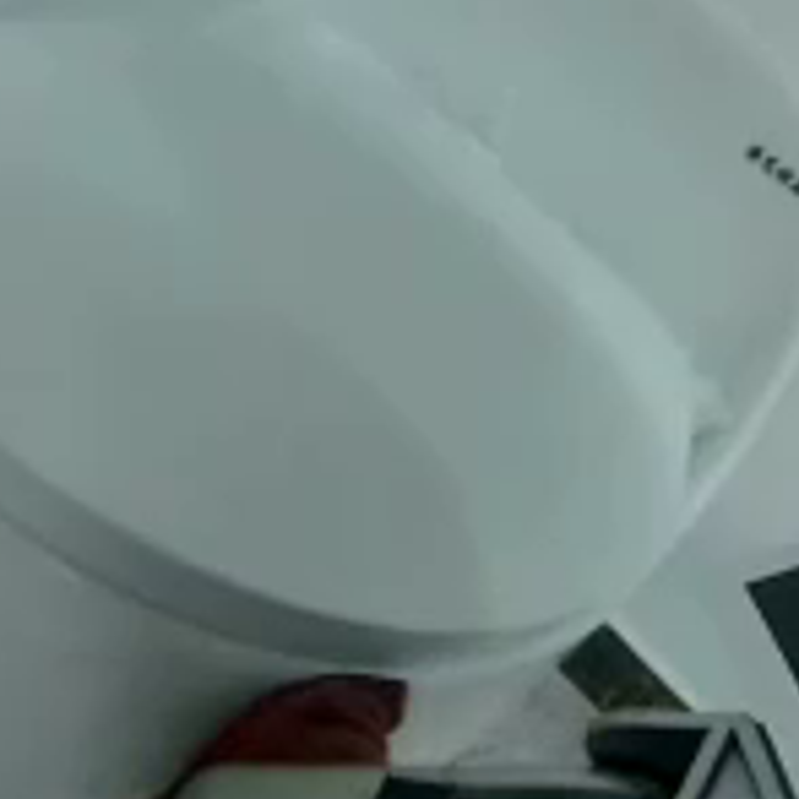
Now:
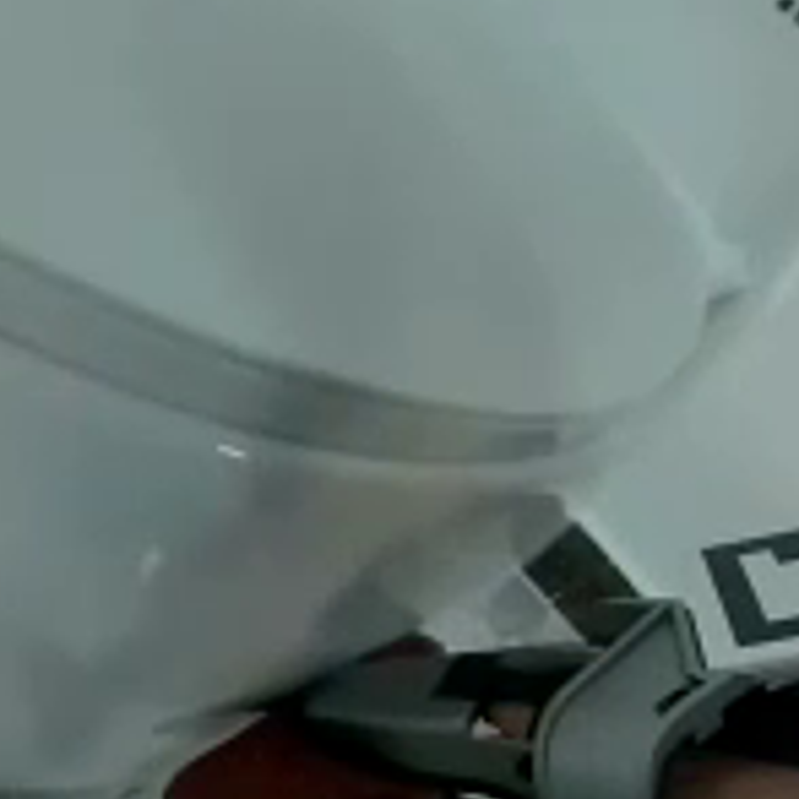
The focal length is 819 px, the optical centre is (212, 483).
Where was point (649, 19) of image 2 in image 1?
[631, 171]
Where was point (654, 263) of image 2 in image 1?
[642, 427]
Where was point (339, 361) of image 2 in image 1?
[419, 611]
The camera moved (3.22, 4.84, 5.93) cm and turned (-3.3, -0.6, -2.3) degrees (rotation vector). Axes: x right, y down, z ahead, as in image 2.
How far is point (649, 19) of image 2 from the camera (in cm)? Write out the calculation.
Same point in image 1: (631, 171)
Lens distortion: too large to triangulate
Estimated depth ≈ 39.9 cm
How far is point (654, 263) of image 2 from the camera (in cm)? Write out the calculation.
Same point in image 1: (642, 427)
Lens distortion: too large to triangulate
Estimated depth ≈ 29.9 cm
